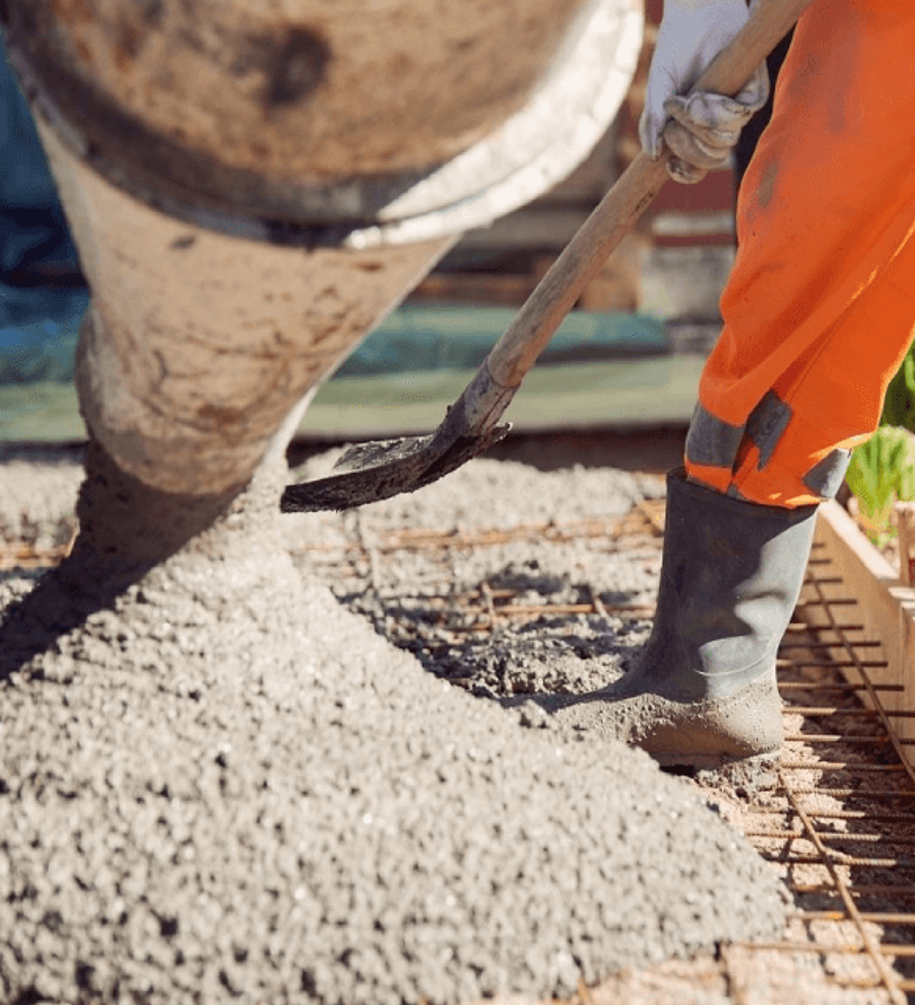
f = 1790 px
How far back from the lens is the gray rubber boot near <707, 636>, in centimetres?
197.3 centimetres

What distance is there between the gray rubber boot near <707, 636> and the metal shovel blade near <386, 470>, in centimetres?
42.2 centimetres

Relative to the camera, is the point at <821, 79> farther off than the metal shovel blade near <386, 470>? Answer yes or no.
No

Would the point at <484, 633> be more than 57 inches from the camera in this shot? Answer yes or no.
Yes

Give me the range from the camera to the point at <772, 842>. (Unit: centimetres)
185.8 centimetres

